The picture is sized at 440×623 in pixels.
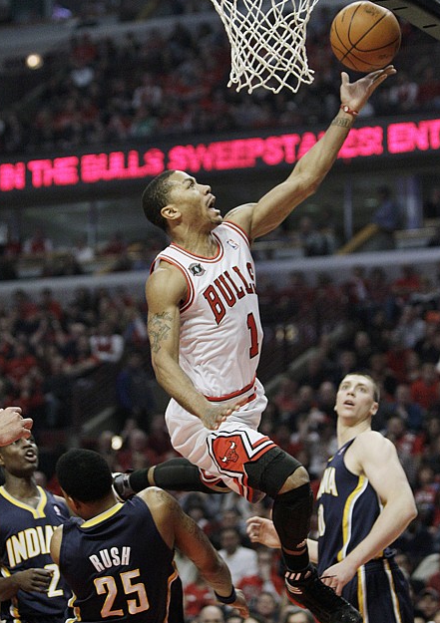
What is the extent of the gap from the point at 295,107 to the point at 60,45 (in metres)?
13.0

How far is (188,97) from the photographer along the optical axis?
132 feet

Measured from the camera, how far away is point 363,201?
4231 centimetres

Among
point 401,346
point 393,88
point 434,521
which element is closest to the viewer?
point 434,521

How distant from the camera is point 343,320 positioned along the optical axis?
32249 millimetres

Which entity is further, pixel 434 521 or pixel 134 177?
pixel 134 177

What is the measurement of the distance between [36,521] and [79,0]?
45.0m

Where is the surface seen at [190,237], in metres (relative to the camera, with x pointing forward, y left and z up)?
(9.79, 0.14, 0.33)

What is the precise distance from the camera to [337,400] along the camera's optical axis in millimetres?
11444

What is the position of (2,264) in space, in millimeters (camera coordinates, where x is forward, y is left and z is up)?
(40629, 4078, 879)

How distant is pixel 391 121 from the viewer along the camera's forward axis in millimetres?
32878

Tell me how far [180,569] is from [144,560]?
11372 mm

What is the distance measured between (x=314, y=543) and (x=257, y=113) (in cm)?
2591

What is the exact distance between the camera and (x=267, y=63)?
10775mm

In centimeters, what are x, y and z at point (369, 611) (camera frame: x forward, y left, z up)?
(1051, -73, -146)

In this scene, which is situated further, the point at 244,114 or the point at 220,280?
the point at 244,114

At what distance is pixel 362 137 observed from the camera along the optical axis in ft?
107

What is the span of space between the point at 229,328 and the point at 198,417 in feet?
2.80

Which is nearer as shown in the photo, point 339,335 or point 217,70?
point 339,335

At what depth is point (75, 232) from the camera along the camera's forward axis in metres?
47.1

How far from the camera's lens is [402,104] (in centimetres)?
3357

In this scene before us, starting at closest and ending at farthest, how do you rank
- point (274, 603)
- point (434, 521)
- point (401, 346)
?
point (274, 603)
point (434, 521)
point (401, 346)

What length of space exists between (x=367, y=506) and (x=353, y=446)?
401 mm
